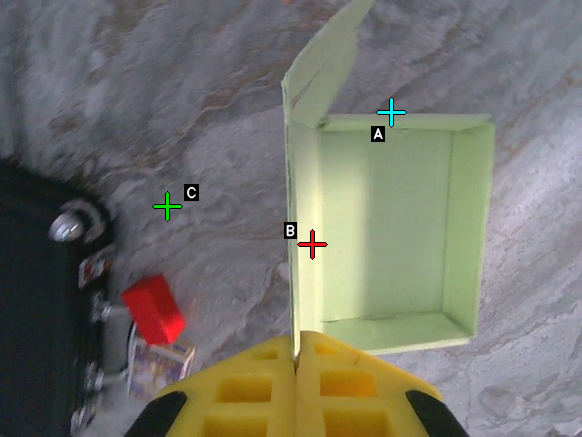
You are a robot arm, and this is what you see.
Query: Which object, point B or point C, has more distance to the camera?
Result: point C
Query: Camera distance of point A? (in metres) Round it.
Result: 0.25
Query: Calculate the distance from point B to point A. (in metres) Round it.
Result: 0.11
